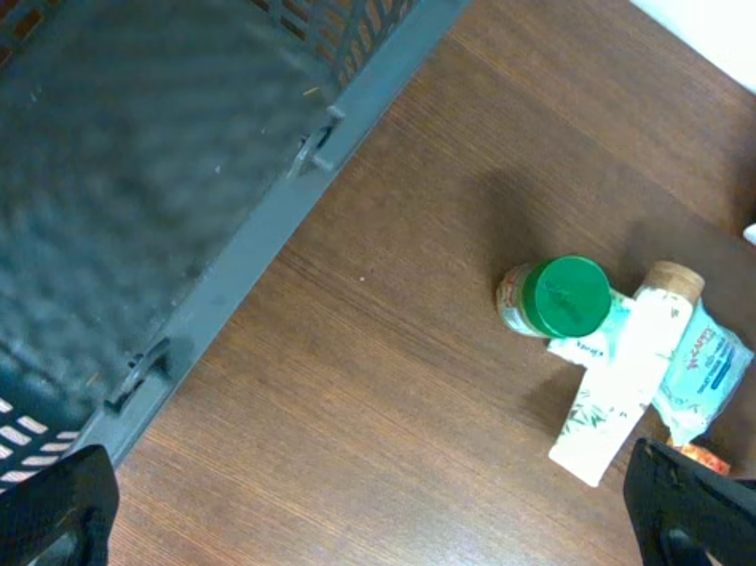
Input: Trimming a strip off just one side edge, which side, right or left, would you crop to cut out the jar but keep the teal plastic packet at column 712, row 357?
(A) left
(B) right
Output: (A)
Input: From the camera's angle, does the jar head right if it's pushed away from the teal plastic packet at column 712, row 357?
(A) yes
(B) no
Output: (B)
